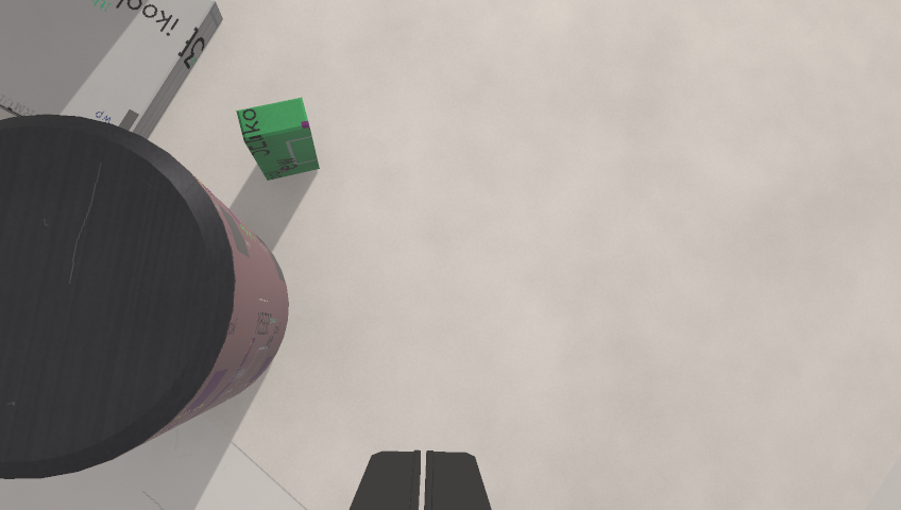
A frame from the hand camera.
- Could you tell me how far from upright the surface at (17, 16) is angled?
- 90 deg
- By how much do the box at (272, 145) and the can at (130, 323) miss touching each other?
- 0.020 metres
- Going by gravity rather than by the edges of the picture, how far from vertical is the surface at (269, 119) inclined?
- 90 deg
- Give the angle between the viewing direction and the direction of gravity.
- 11 deg
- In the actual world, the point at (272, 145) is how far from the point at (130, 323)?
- 0.093 metres
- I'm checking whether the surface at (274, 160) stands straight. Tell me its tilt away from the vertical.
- 0 deg
